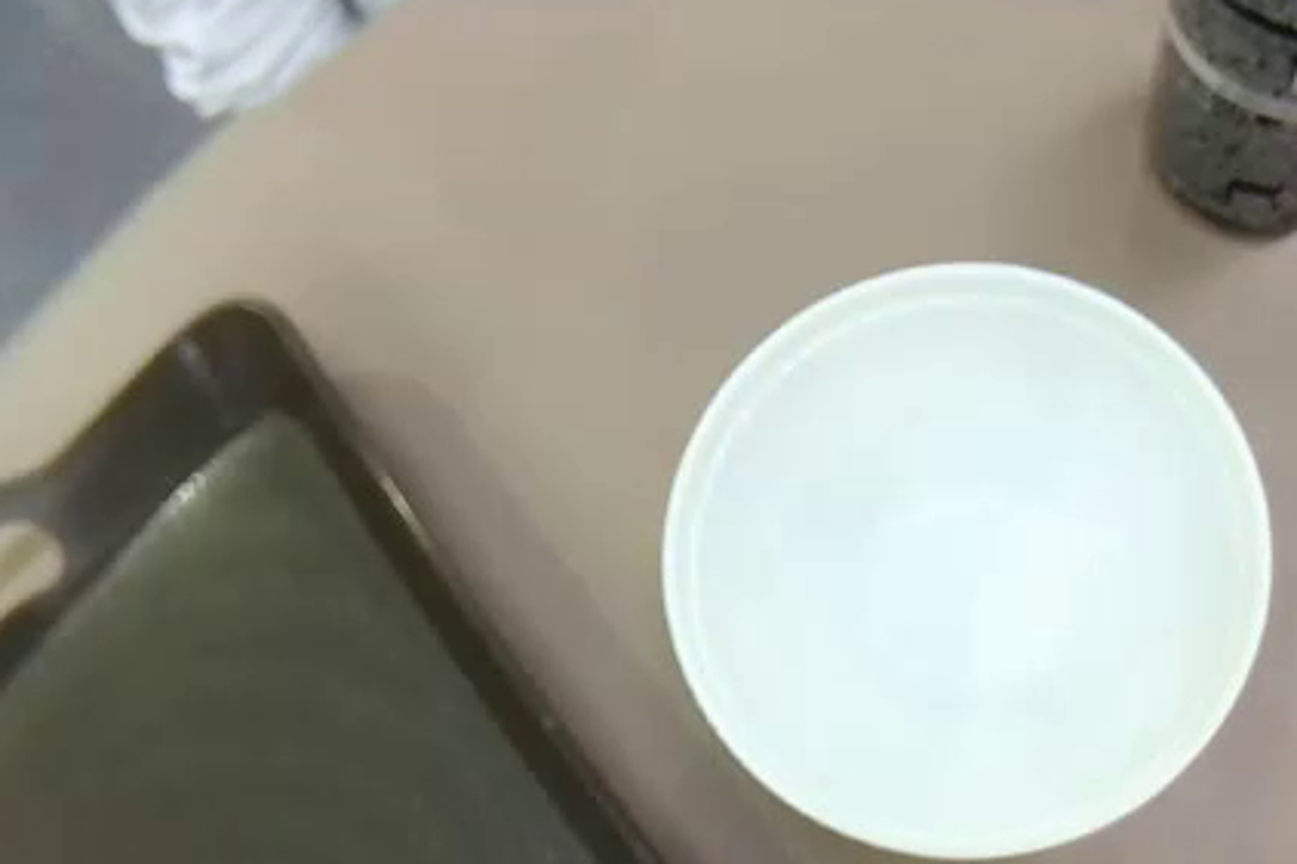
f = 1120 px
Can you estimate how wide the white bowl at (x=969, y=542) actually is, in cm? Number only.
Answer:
11.0
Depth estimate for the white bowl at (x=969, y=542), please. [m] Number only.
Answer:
0.238
